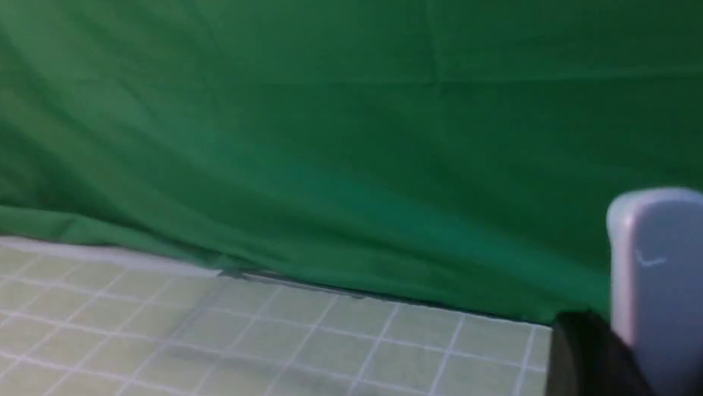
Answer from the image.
Of point 149,60 and the handle at 670,264, the more remote from the camera is point 149,60.
Point 583,254 and the handle at 670,264 are 346 millimetres apart.
Measured from the camera, the farther of point 183,270 and point 583,254 is point 183,270.
Of point 577,184 and point 205,307, the camera is farther from point 205,307.
The estimated depth of point 1,288 from the camera is 574 millimetres.
Point 510,41 sits 397 millimetres from the camera.
The distance separating point 149,60 and point 577,184 is roughly 327 millimetres.
The vector from point 510,41 to point 205,307 has a length of 289 millimetres.
